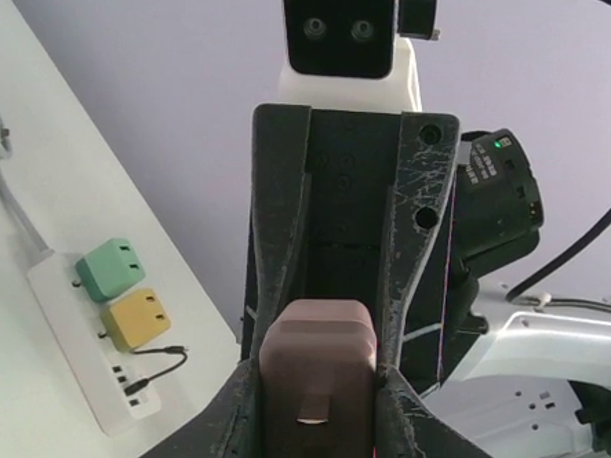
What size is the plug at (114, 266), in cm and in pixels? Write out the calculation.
Real size ≈ 5.1 cm
Edge pixels: (84, 284), (135, 255)
Size in pixels = √((135 - 84)² + (284 - 255)²) = 59 px
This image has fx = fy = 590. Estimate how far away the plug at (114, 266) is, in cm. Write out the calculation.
Depth = focal length × real size / size in pixels = 590 × 5.1 / 59 = 51.0 cm
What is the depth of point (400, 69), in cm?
23.2
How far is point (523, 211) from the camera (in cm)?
29.5
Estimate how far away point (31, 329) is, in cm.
47.7
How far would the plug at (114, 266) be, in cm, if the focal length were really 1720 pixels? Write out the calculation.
Depth = focal length × real size / size in pixels = 1720 × 5.1 / 59 = 148.7 cm
